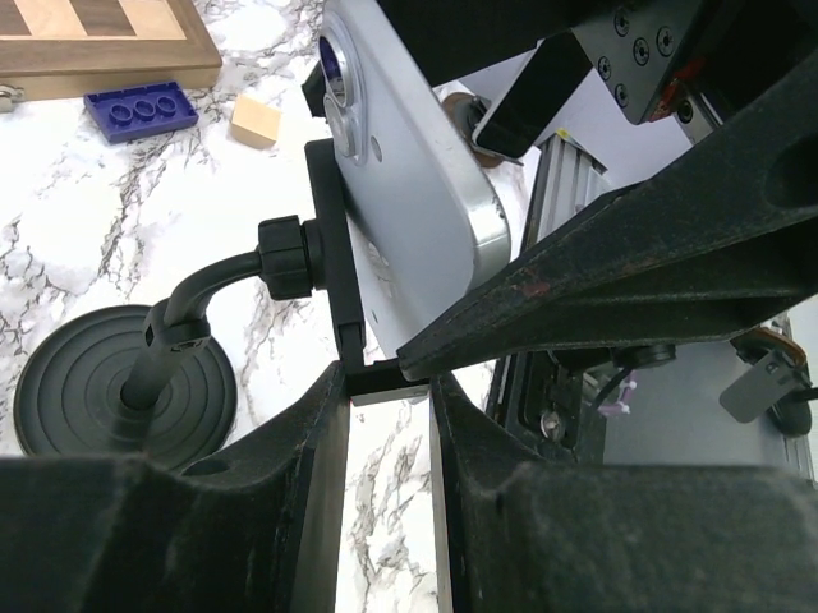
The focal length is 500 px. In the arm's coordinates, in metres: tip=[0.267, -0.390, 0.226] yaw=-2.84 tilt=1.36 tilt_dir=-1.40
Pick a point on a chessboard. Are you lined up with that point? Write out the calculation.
Chessboard: at (64, 47)
Where the gripper would land if it went straight down: (391, 375)
Offset right in the picture ≈ -0.147 m
Offset up in the picture ≈ 0.237 m
Picture right, in the arm's axes = (cos(yaw), sin(yaw)) = (cos(-2.84), sin(-2.84)) = (-0.955, -0.297)
Picture up, in the arm's axes = (-sin(yaw), cos(yaw)) = (0.297, -0.955)
Move = offset right · picture right + offset up · picture up = -0.147 · (-0.955, -0.297) + 0.237 · (0.297, -0.955) = (0.211, -0.183) m
Target = tip + move = (0.267, -0.390) + (0.211, -0.183) = (0.478, -0.573) m
Length of the move = √(0.211² + (-0.183)²) = 0.279 m
Lined up (within 0.02 m)? 0.279 ≥ 0.02, so no
